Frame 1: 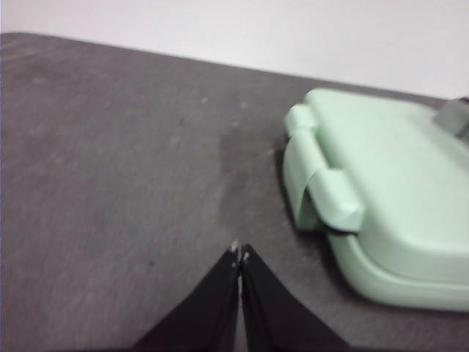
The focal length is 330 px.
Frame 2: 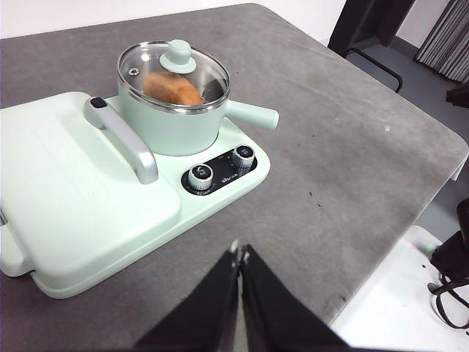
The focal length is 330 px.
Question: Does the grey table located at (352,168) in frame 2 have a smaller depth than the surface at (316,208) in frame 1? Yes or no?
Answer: no

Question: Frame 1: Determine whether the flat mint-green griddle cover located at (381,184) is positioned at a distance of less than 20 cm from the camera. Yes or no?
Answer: no

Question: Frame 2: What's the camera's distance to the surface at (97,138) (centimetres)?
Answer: 42.9

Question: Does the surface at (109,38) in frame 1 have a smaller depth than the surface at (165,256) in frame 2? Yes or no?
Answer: no

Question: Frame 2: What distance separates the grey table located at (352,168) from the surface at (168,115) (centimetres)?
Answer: 39.5

